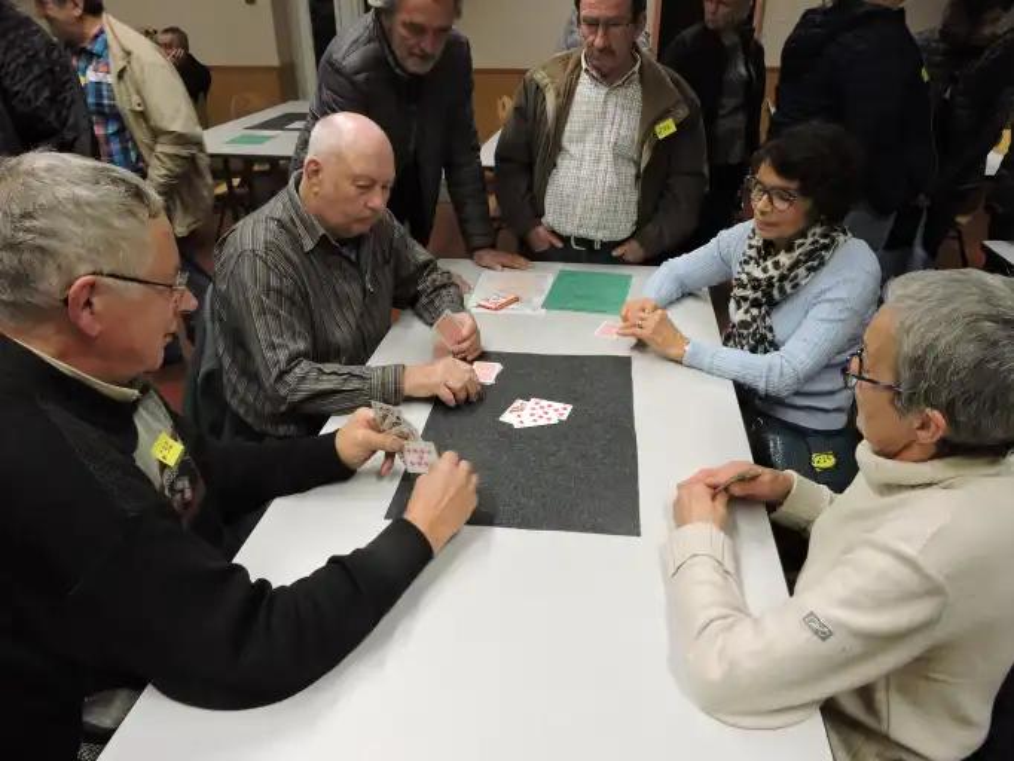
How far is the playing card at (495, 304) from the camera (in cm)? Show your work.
Edges: (476, 307), (520, 298)
Physical span ≈ 13.1 cm
Apparent span = √((520 − 476)² + (307 − 298)²) = 45 px
Focal length ≈ 750 px
Depth = focal length × physical span ÷ apparent span = 750 × 13.1 ÷ 45 = 218.3 cm
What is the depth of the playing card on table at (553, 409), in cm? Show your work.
Edges: (527, 405), (571, 413)
Physical span ≈ 9.5 cm
Apparent span = √((571 − 527)² + (413 − 405)²) = 45 px
Depth = focal length × physical span ÷ apparent span = 750 × 9.5 ÷ 45 = 158.3 cm
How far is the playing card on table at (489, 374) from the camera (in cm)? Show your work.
Edges: (472, 367), (502, 367)
Physical span ≈ 7.2 cm
Apparent span = 502 − 472 = 30 px
Depth = focal length × physical span ÷ apparent span = 750 × 7.2 ÷ 30 = 180.0 cm
